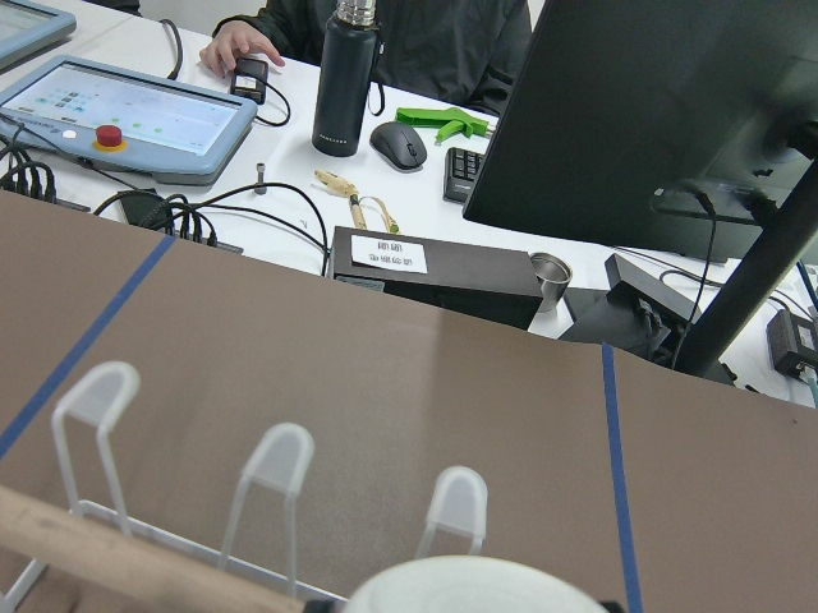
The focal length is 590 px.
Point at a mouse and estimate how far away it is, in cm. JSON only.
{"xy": [398, 144], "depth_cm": 89.8}
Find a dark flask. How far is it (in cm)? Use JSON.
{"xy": [343, 77], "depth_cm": 80.2}
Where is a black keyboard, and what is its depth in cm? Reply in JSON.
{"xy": [463, 175], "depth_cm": 88.7}
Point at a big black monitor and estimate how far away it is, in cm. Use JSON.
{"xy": [638, 115], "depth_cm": 50.7}
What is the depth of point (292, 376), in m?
0.44
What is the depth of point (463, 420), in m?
0.44
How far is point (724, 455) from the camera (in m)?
0.48
